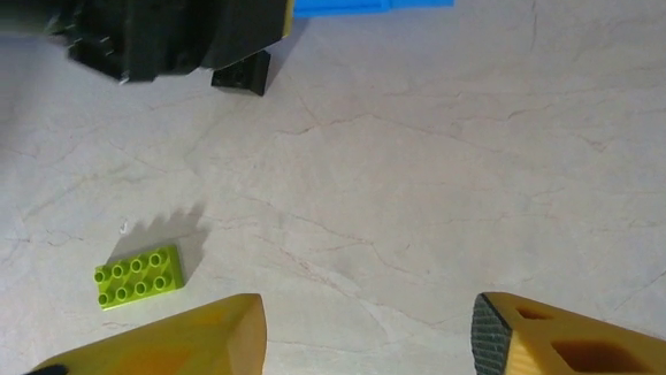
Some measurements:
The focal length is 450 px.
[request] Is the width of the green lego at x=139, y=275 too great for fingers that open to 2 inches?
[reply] No
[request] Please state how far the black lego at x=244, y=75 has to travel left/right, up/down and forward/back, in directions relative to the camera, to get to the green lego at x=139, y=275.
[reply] Left 3.1 inches, down 5.5 inches, forward 0.6 inches
